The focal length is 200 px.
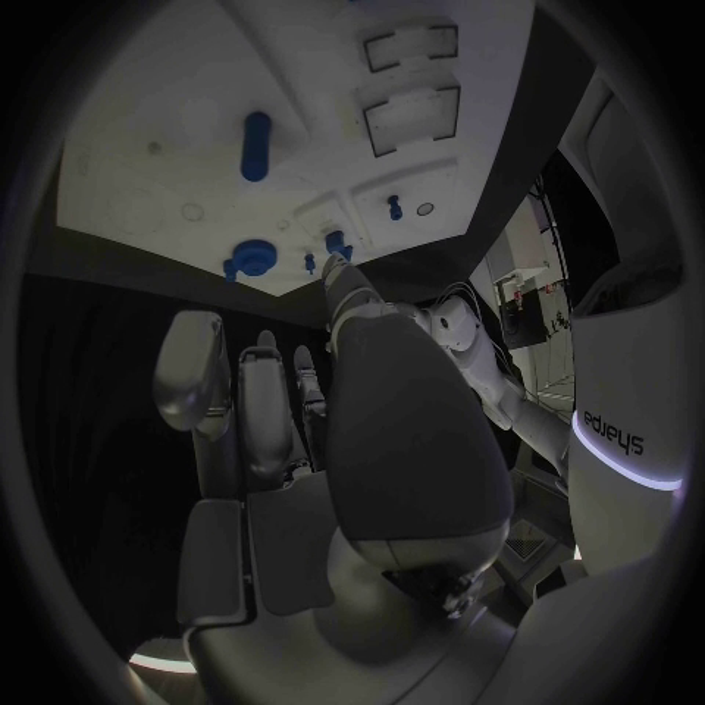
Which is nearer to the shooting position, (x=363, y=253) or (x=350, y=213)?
(x=350, y=213)

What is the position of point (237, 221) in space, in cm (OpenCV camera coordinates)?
(-11.6, -11.1, 17.3)

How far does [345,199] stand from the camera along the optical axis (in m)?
0.183

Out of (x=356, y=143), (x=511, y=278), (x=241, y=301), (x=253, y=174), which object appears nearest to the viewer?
(x=253, y=174)

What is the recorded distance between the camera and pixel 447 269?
1.412 ft

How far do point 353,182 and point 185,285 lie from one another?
0.934 feet

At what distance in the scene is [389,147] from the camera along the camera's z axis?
116mm

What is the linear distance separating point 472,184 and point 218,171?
25.4 centimetres

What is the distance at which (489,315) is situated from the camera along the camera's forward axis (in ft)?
4.131

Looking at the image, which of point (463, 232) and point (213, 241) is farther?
point (463, 232)

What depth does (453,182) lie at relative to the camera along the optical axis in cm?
16.7

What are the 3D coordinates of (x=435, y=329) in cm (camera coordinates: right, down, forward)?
(18.5, -3.8, 39.5)

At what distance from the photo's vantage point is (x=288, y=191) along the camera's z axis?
158mm

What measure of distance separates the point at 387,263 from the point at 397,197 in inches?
6.96

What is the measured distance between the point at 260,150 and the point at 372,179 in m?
0.118

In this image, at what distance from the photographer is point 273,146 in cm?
10.6

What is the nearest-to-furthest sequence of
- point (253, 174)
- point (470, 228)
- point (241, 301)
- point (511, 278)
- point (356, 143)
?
point (253, 174) → point (356, 143) → point (470, 228) → point (241, 301) → point (511, 278)

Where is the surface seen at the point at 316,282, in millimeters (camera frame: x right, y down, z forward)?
(-62, -110, 382)

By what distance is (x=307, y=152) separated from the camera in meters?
0.124

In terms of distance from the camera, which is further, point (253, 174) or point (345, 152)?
point (345, 152)

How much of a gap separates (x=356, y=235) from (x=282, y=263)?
0.117m

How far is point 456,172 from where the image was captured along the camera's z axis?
154 mm
